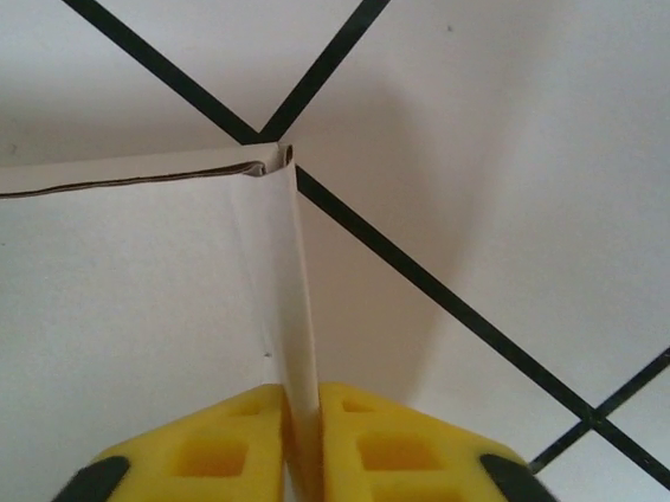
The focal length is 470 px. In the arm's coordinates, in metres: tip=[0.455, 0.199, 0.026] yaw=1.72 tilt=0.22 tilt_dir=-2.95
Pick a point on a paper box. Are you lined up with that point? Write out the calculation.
Paper box: pixel (97, 300)
Where the gripper would land: (301, 373)
Error right in the image ≈ -0.044 m
Error up in the image ≈ 0.018 m
Image right, in the arm's axes = (cos(yaw), sin(yaw)) = (cos(1.72), sin(1.72)) = (-0.149, 0.989)
Image up, in the arm's axes = (-sin(yaw), cos(yaw)) = (-0.989, -0.149)
Move = error right · image right + error up · image up = -0.044 · (-0.149, 0.989) + 0.018 · (-0.989, -0.149) = (-0.011, -0.046) m
New position = tip + move = (0.455, 0.199) + (-0.011, -0.046) = (0.444, 0.153) m
Distance to move = √((-0.011)² + (-0.046)²) = 0.047 m
Lined up (within 0.02 m)? 0.047 ≥ 0.02, so no
